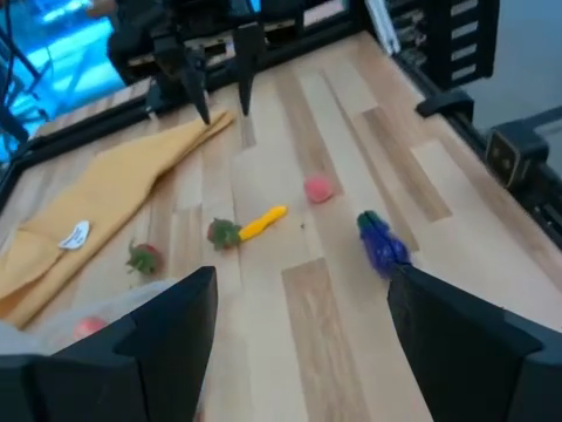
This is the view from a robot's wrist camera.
point (152, 269) depth from viewpoint - 0.441 m
point (280, 390) or point (224, 151) nearer camera - Point (280, 390)
point (322, 280) to point (530, 116) dist - 1.536 m
true distance point (402, 213) to point (280, 390) - 0.207 m
